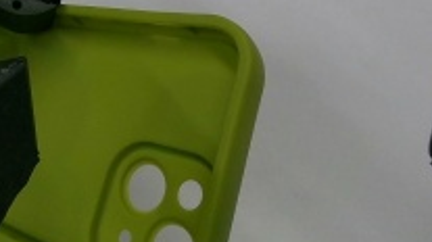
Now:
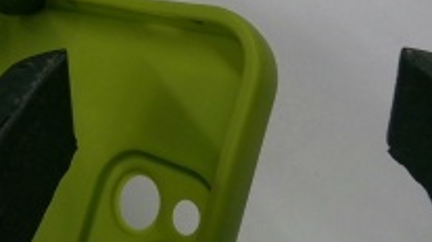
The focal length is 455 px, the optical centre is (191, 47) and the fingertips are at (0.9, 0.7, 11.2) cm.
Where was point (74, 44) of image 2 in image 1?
[80, 57]
